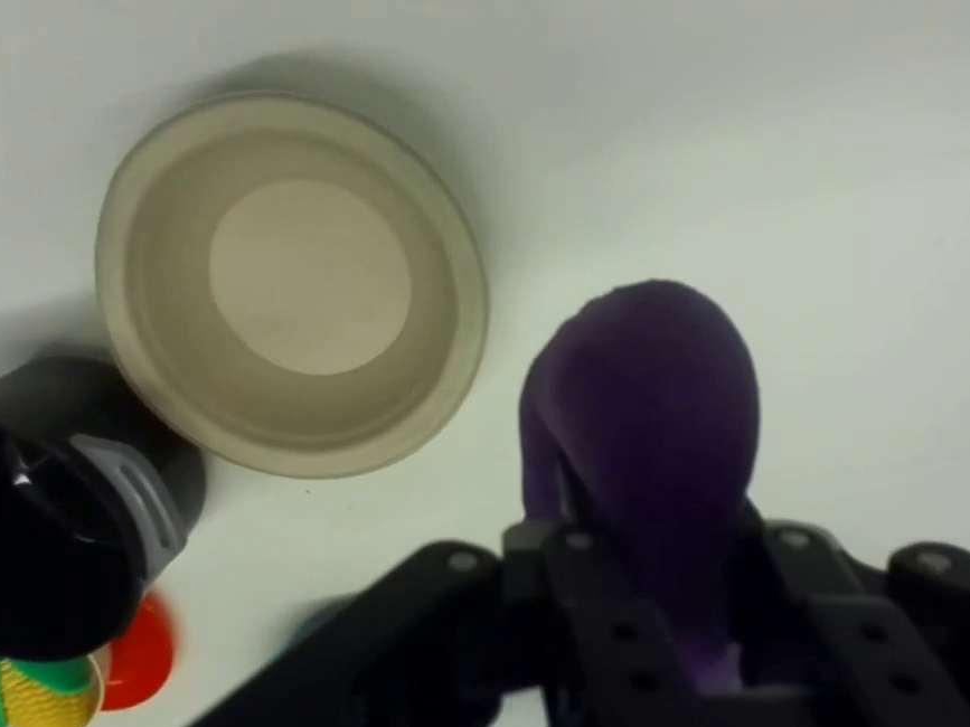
the purple plushie depth: 14.9 centimeters
the black pot depth: 36.3 centimeters
the white bowl depth: 35.5 centimeters
the white bowl est. width: 15.2 centimeters
